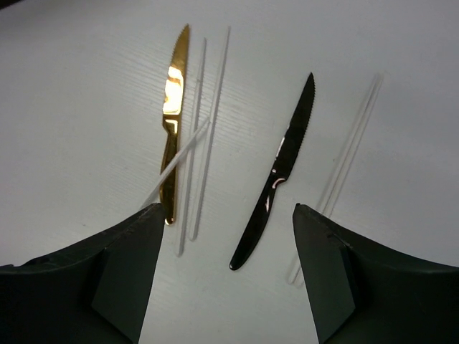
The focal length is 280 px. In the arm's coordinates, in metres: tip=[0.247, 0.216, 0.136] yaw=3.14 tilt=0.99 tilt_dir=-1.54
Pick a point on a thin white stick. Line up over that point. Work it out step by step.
Thin white stick: pixel (208, 146)
Where the gripper would land: (236, 210)
Error right in the picture ~ -0.028 m
Error up in the picture ~ 0.065 m
Picture right, in the arm's axes = (cos(yaw), sin(yaw)) = (cos(3.14), sin(3.14)) = (-1.000, 0.002)
Picture up, in the arm's axes = (-sin(yaw), cos(yaw)) = (-0.002, -1.000)
Move = error right * picture right + error up * picture up = -0.028 * (-1.000, 0.002) + 0.065 * (-0.002, -1.000) = (0.028, -0.065) m
Goal = tip + move = (0.247, 0.216) + (0.028, -0.065) = (0.275, 0.151) m
Distance to move = sqrt(0.028**2 + (-0.065)**2) = 0.071 m
Lined up before the move (within 0.02 m)? 0.071 >= 0.02, so no
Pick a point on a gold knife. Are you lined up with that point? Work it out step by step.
Gold knife: pixel (174, 89)
Where the gripper would land: (236, 210)
Error right in the picture ~ -0.065 m
Error up in the picture ~ 0.129 m
Picture right, in the arm's axes = (cos(yaw), sin(yaw)) = (cos(3.14), sin(3.14)) = (-1.000, 0.002)
Picture up, in the arm's axes = (-sin(yaw), cos(yaw)) = (-0.002, -1.000)
Move = error right * picture right + error up * picture up = -0.065 * (-1.000, 0.002) + 0.129 * (-0.002, -1.000) = (0.065, -0.129) m
Goal = tip + move = (0.247, 0.216) + (0.065, -0.129) = (0.312, 0.087) m
Distance to move = sqrt(0.065**2 + (-0.129)**2) = 0.144 m
Lined up (within 0.02 m)? 0.144 >= 0.02, so no
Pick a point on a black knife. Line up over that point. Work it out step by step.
Black knife: pixel (290, 143)
Where the gripper would land: (236, 210)
Error right in the picture ~ 0.055 m
Error up in the picture ~ 0.067 m
Picture right, in the arm's axes = (cos(yaw), sin(yaw)) = (cos(3.14), sin(3.14)) = (-1.000, 0.002)
Picture up, in the arm's axes = (-sin(yaw), cos(yaw)) = (-0.002, -1.000)
Move = error right * picture right + error up * picture up = 0.055 * (-1.000, 0.002) + 0.067 * (-0.002, -1.000) = (-0.055, -0.067) m
Goal = tip + move = (0.247, 0.216) + (-0.055, -0.067) = (0.192, 0.149) m
Distance to move = sqrt((-0.055)**2 + (-0.067)**2) = 0.087 m
Lined up before the move (within 0.02 m)? 0.087 >= 0.02, so no
